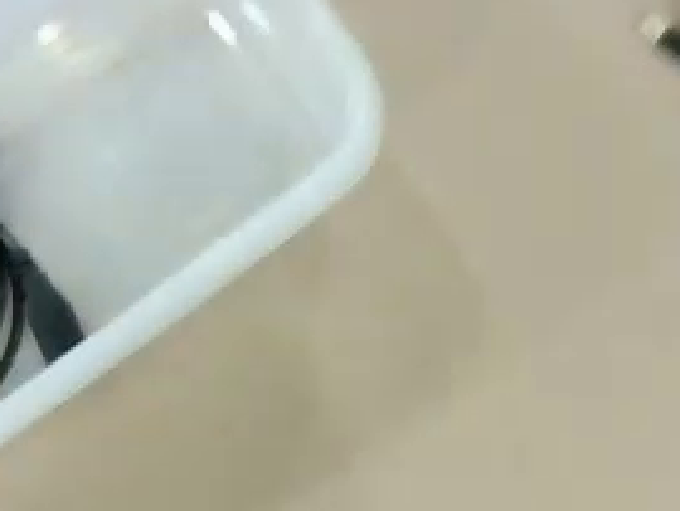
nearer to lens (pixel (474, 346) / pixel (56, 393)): Pixel (56, 393)
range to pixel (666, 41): 48 cm
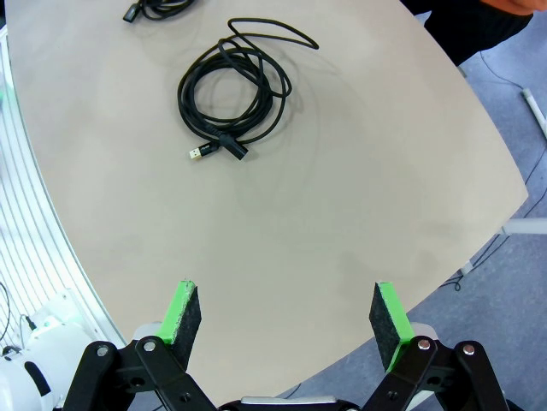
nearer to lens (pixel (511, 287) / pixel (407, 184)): Pixel (407, 184)
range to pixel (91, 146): 37 cm
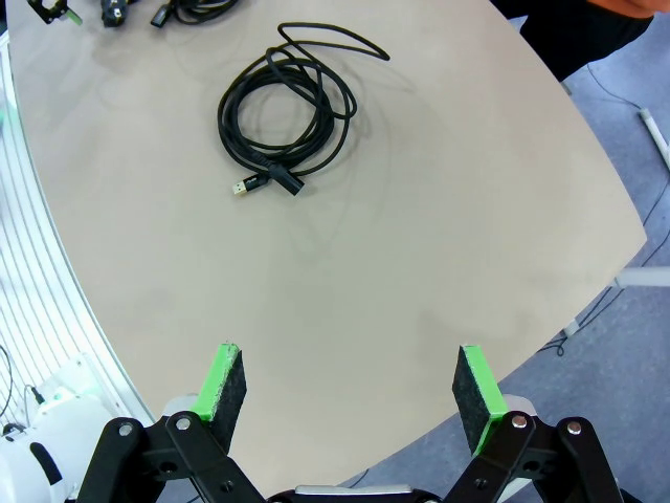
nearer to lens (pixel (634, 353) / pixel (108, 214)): Pixel (108, 214)
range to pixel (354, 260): 36 cm
